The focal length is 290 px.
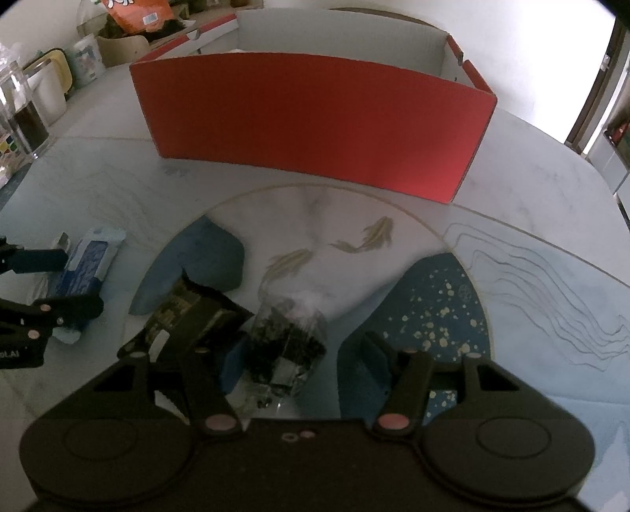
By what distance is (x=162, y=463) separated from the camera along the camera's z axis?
0.131 feet

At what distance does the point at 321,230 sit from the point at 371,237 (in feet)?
0.122

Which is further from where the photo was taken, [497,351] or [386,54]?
[386,54]

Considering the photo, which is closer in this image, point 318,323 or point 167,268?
point 318,323

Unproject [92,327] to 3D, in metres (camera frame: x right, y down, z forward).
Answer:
(-0.158, 0.042, 0.169)

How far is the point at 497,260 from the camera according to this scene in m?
0.202

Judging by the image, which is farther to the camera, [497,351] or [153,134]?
[153,134]

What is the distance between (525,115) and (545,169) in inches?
34.29

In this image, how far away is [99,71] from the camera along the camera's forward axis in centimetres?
45.8

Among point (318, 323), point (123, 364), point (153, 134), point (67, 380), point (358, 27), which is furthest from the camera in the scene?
point (358, 27)

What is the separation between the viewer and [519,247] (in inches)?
8.27

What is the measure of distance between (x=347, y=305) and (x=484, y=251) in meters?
0.127

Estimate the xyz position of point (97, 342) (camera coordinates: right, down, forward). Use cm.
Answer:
(-14.9, 5.1, 16.3)

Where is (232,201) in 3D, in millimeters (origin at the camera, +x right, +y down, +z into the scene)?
(-62, -55, 228)

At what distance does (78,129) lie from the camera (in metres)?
0.324

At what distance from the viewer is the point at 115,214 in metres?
0.223

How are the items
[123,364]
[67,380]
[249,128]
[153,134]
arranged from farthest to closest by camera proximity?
[153,134] → [249,128] → [67,380] → [123,364]

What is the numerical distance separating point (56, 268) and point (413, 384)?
27.0cm

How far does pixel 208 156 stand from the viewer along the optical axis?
248 mm

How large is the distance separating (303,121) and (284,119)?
0.015 meters

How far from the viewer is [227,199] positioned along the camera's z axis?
8.98 inches

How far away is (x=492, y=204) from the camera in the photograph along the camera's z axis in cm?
23.4

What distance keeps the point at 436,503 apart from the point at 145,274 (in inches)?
8.49
